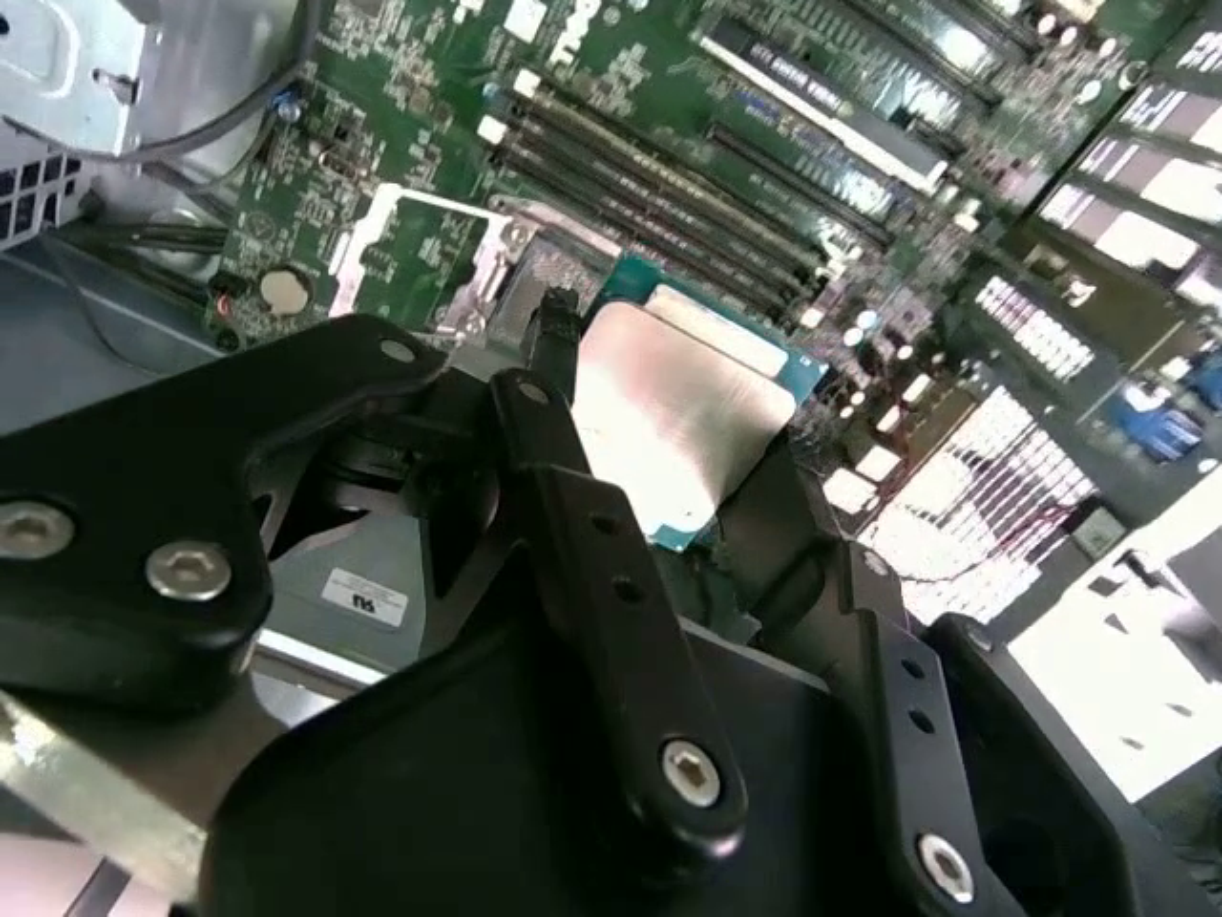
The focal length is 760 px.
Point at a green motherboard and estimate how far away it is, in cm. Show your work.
Location: (812, 157)
Endpoints: (249, 175), (1054, 175)
Apparent span = 1054 - 249 = 805 px
True span ≈ 32.7 cm
Depth = focal length · true span / apparent span = 760 · 32.7 / 805 = 30.9 cm
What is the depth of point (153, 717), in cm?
6.1
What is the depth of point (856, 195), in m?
0.307
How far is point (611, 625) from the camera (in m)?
0.073
